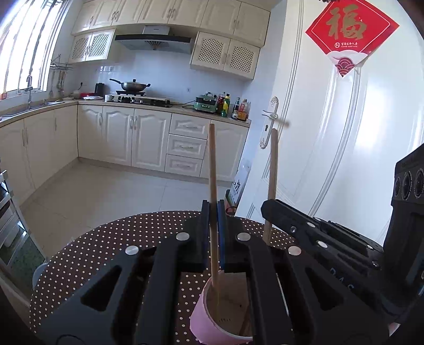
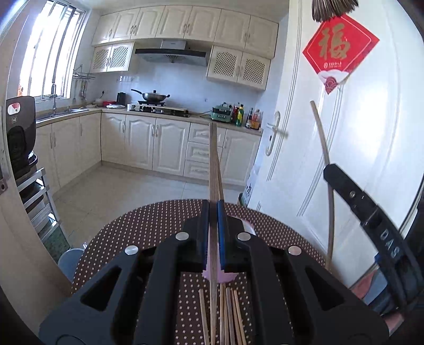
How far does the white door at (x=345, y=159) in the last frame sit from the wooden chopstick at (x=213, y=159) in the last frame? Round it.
~0.5 m

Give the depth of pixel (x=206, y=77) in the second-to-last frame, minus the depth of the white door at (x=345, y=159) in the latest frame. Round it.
1.5 m

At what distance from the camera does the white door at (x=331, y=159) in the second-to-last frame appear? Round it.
~0.4 m

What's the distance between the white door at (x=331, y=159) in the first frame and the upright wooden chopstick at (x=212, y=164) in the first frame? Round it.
~0.4 m

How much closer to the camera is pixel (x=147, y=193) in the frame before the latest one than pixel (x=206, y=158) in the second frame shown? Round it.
0.4 m

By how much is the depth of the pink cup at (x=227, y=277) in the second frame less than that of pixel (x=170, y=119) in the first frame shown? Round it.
1.3 m

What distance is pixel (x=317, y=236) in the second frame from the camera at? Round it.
~0.4 m

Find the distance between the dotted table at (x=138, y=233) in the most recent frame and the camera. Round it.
~0.3 m

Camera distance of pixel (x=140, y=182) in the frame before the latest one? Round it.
~1.6 m

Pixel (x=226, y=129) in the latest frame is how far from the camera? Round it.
~1.7 m

